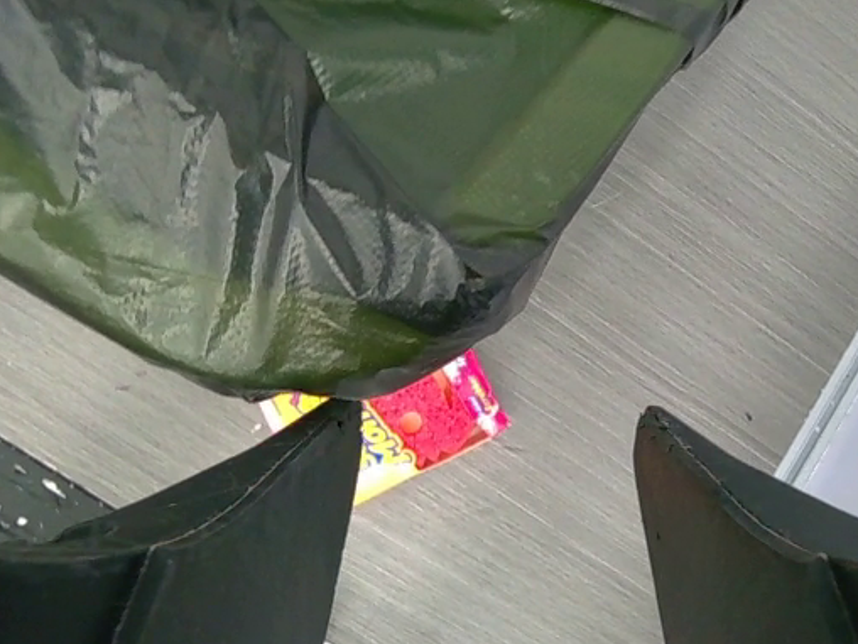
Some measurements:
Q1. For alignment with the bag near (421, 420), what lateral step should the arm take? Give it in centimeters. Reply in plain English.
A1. Centering the tool tip on the bag near (421, 420) calls for a sideways translation of 6 cm to the left.

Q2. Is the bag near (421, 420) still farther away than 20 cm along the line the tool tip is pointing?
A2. no

